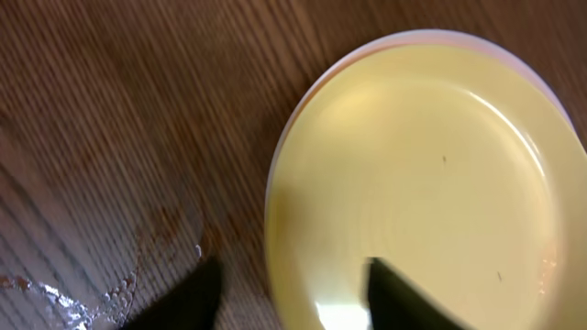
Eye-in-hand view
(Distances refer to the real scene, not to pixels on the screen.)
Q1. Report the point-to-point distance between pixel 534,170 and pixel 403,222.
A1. About 9.1 centimetres.

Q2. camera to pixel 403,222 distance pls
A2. I'd estimate 17.7 centimetres.

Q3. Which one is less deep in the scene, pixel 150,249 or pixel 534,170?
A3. Pixel 150,249 sits closer.

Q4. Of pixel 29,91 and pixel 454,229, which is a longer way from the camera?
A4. Pixel 454,229 is the farther one.

